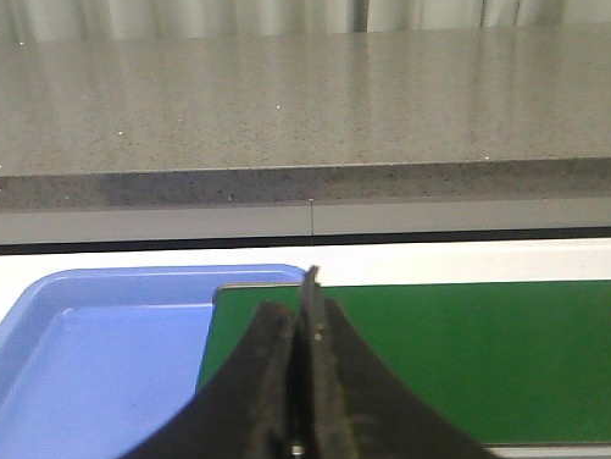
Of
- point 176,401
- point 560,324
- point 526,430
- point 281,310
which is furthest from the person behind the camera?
point 176,401

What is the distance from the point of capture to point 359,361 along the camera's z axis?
9.1 centimetres

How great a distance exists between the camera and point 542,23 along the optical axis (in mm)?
1175

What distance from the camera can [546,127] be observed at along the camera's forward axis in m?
0.670

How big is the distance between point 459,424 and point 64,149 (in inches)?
20.22

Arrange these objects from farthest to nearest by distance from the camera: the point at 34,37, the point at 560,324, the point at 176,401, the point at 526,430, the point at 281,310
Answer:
1. the point at 34,37
2. the point at 176,401
3. the point at 560,324
4. the point at 526,430
5. the point at 281,310

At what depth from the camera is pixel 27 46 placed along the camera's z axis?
1.135 meters

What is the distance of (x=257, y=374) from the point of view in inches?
3.49

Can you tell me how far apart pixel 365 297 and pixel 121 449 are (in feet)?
0.656

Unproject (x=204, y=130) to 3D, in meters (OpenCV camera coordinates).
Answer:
(-0.121, -0.118, 0.706)

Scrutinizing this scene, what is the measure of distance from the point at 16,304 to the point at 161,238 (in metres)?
0.174

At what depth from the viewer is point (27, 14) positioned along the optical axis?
1.135 m

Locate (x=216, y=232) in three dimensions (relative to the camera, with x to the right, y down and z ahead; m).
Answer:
(-0.097, 0.003, 0.650)

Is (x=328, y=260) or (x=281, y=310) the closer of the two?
(x=281, y=310)

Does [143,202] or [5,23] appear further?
[5,23]

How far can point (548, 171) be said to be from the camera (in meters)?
0.602

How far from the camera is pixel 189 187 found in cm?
61.2

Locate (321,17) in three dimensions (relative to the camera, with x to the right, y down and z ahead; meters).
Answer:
(0.032, -0.426, 1.188)

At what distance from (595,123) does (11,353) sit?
62.6cm

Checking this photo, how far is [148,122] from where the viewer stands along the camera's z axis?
73.2 cm

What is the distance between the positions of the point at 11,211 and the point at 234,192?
9.31 inches

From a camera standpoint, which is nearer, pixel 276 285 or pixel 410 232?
pixel 276 285

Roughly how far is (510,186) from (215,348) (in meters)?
0.360
